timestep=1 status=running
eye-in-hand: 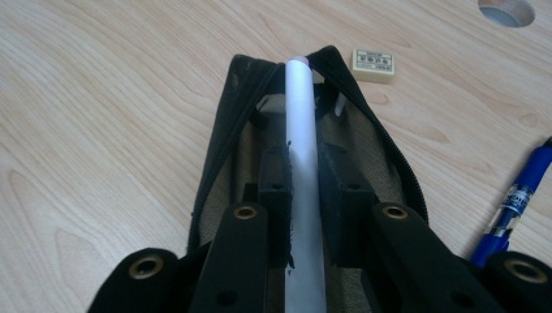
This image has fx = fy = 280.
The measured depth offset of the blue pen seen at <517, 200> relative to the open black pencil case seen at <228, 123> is 50 millimeters.
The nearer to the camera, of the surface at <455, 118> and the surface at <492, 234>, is the surface at <492, 234>.
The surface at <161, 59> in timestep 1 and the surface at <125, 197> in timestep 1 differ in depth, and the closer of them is the surface at <125, 197> in timestep 1.
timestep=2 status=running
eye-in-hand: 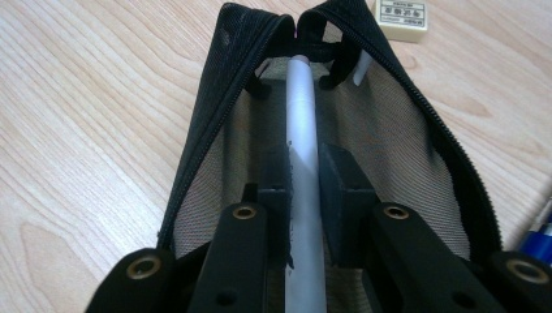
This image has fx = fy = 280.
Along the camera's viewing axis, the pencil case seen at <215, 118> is 74 millimeters out.
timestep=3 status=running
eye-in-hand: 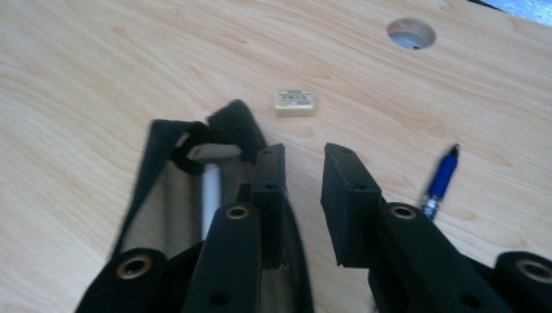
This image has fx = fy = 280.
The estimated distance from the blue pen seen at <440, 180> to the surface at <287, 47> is 189 millimeters.
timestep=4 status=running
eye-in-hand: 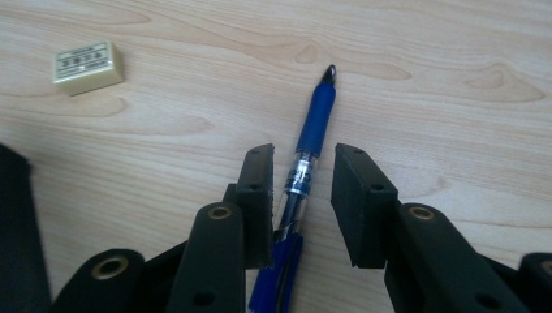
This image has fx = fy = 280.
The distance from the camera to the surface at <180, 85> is 159 millimeters.
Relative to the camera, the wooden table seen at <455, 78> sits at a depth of 153 millimeters.
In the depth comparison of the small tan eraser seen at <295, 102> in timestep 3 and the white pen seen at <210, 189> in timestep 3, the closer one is the white pen.
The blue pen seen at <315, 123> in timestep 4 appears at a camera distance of 136 millimeters.
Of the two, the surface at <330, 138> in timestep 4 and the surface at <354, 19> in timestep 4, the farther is the surface at <354, 19> in timestep 4.
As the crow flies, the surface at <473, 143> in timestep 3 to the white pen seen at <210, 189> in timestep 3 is 214 millimeters.
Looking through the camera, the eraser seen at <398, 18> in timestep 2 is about 173 millimeters away.
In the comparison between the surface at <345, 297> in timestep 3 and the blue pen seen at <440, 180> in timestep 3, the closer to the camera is the surface at <345, 297> in timestep 3.
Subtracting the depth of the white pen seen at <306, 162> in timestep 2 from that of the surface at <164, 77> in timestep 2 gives 77 millimeters.
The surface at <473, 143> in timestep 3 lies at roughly 231 millimeters from the camera.
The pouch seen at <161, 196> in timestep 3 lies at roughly 216 millimeters from the camera.
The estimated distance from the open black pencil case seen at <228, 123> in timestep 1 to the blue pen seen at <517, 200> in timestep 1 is 184 millimeters.
